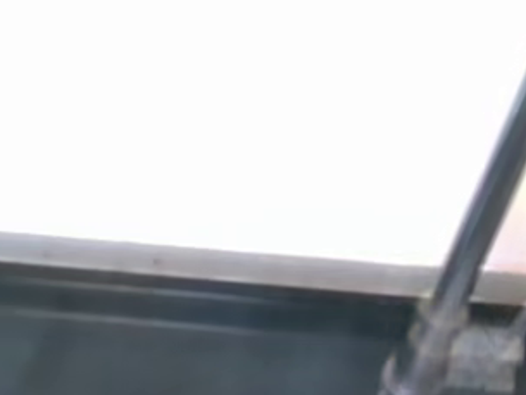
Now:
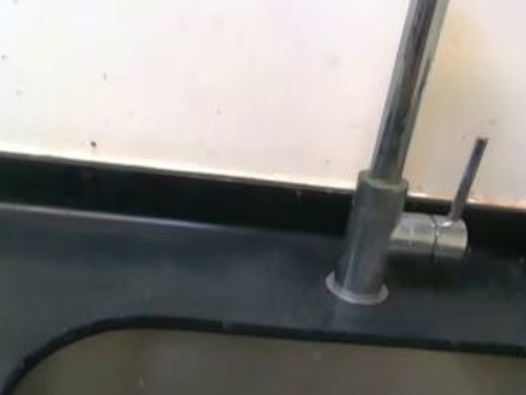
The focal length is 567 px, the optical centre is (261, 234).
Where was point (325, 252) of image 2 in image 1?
[377, 357]
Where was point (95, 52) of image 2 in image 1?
[156, 189]
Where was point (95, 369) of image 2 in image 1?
out of view
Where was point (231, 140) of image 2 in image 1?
[289, 255]
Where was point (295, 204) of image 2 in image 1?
[350, 310]
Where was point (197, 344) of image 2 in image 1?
out of view
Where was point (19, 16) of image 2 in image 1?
[83, 162]
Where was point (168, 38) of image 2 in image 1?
[226, 176]
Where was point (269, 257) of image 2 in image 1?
[324, 369]
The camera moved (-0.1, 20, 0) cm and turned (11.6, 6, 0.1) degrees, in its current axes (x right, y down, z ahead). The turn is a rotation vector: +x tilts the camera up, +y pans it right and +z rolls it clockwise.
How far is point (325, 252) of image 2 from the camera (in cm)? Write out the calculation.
In image 1: (377, 357)
Lens distortion: small
Without the rotation = (377, 357) rotated by (-11.6, -6, -0.1) degrees = (322, 481)
Shift in y = 481 - 252 = 229 px
Pixels from centre = 481 - 234 = 247 px
Depth = (focal length * move down - pixels from centre * move ahead) / shift = (567 * 20 - 247 * 0) / 229 = (11340 - 0) / 229 = 11340 / 229 = 49.5 cm
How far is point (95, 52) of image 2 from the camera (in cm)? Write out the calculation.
In image 1: (156, 189)
Lens distortion: small
Without the rotation = (156, 189) rotated by (-11.6, -6, -0.1) degrees = (92, 305)
Shift in y = 305 - 52 = 253 px
Pixels from centre = 305 - 234 = 71 px
Depth = (focal length * move down - pixels from centre * move ahead) / shift = (567 * 20 - 71 * 0) / 253 = (11340 - 0) / 253 = 11340 / 253 = 44.8 cm
